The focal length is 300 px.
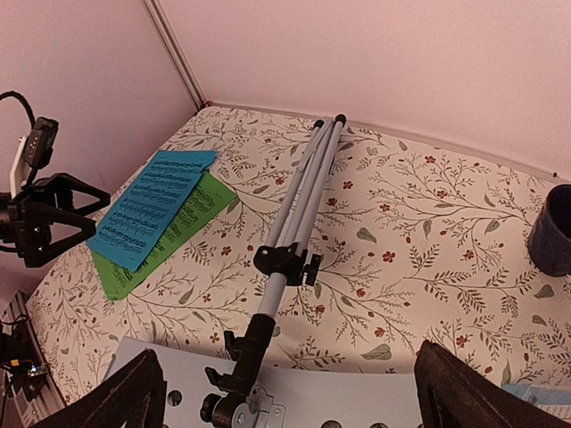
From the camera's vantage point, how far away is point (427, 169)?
0.44m

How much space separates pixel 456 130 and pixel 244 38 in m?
0.46

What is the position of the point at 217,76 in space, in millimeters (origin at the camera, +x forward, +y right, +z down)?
(724, -181, -354)

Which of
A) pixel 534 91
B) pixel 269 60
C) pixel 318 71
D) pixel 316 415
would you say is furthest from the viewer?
pixel 269 60

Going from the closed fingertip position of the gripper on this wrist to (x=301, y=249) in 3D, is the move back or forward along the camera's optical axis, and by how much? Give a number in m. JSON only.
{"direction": "forward", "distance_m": 0.224}

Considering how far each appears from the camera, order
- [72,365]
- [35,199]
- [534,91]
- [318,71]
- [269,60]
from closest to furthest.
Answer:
[35,199]
[534,91]
[72,365]
[318,71]
[269,60]

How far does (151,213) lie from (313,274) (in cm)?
38.5

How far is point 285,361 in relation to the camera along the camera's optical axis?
1.066 feet

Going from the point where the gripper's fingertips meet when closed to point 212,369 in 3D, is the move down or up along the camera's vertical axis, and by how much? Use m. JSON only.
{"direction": "down", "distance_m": 0.093}

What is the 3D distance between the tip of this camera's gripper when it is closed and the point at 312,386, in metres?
0.20

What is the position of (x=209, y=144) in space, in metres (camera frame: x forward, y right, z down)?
(0.656, -0.174, -0.151)

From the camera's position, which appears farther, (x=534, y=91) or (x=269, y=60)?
(x=269, y=60)

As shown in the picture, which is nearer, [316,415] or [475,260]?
[316,415]

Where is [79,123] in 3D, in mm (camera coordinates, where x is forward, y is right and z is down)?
(589, -494, -212)

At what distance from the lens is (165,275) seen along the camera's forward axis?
455mm

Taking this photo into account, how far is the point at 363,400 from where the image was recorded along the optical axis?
0.777 ft

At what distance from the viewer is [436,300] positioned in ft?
1.05

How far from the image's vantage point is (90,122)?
612 mm

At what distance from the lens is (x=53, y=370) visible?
381mm

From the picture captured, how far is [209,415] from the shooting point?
215 mm

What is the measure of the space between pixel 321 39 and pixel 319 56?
37mm

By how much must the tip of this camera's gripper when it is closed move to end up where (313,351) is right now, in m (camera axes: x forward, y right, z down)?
(0.231, 0.029, 0.108)

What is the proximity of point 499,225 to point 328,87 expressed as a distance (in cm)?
39.7

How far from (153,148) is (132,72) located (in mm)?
222

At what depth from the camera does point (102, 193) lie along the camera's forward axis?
344 millimetres

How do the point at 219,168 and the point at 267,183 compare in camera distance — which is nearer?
the point at 267,183

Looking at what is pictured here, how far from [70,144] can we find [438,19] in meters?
0.78
